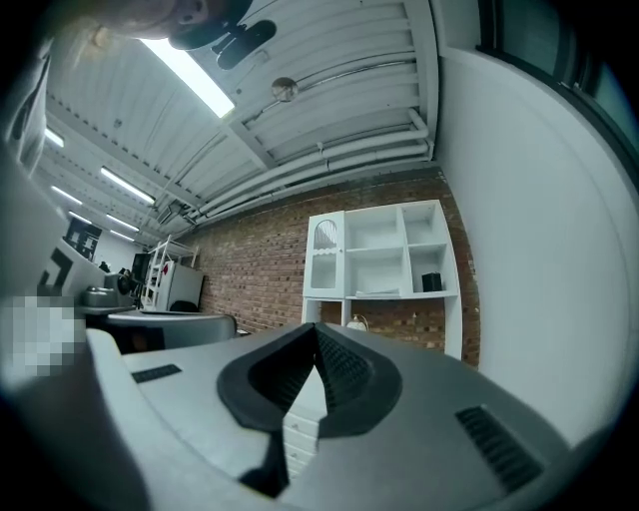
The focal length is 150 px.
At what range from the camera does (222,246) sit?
2247mm

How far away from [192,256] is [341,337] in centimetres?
354.1

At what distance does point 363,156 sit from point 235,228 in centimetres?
208.3

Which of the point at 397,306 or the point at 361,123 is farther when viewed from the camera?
the point at 361,123

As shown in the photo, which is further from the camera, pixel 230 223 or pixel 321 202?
pixel 230 223

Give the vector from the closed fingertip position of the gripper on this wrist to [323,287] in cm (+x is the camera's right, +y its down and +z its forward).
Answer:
(4.9, 19.8, 89.0)

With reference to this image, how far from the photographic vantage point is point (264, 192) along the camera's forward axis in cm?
180.0

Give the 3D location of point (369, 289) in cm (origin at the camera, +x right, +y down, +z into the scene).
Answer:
(39.7, 30.0, 109.8)

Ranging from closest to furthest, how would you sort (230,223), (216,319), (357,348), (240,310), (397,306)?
(357,348) < (216,319) < (397,306) < (240,310) < (230,223)

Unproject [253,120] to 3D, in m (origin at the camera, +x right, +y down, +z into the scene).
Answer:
(-0.691, -1.396, 1.248)

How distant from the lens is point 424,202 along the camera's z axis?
0.903 meters

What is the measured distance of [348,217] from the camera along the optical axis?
115.8 centimetres

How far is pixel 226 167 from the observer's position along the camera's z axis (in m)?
1.850

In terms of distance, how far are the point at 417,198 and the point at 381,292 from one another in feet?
3.287

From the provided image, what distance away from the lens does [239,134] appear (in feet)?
4.142

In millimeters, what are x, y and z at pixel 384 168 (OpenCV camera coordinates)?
(714, -877, 1419)

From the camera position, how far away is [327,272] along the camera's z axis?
3.345ft

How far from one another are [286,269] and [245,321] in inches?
31.70

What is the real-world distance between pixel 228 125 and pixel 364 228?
1.687 m

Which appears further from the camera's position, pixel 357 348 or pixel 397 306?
pixel 397 306

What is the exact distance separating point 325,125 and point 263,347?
6.098ft

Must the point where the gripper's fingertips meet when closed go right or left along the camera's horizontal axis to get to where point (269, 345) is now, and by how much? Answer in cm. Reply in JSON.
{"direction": "left", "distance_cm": 1.7}

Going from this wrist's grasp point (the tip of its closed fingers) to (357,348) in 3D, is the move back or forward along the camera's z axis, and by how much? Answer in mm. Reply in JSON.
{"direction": "back", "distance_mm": 37}

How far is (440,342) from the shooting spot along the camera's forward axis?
31.60 inches

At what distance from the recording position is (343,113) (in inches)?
46.39

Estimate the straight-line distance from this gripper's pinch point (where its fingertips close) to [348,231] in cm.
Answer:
114.9

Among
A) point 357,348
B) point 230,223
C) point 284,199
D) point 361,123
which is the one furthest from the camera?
point 230,223
